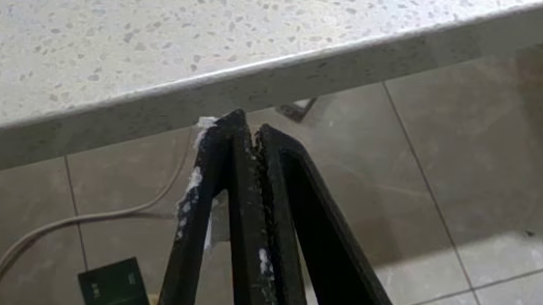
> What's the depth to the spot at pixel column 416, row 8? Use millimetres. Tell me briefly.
The range from the camera to the spot at pixel column 416, row 8 is 315 millimetres.
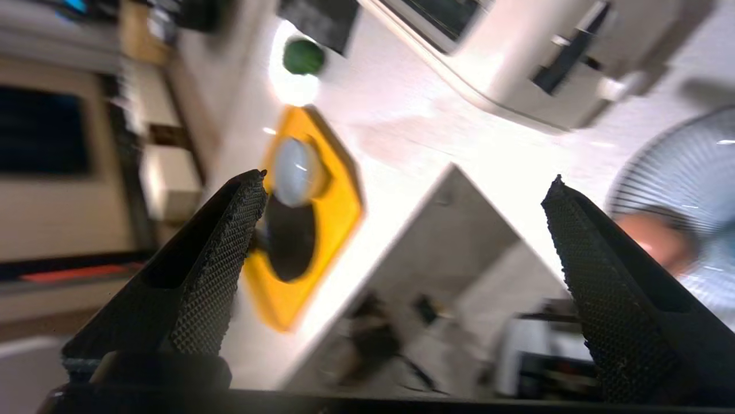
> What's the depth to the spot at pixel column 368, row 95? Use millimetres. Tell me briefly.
The range from the camera to the spot at pixel column 368, row 95 is 571 millimetres.
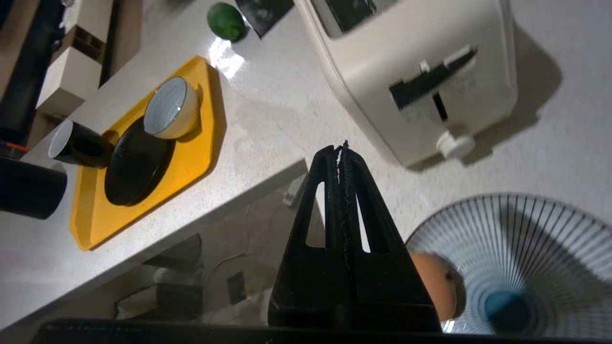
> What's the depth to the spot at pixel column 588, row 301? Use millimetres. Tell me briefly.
The range from the camera to the spot at pixel column 588, row 301 is 213 millimetres.
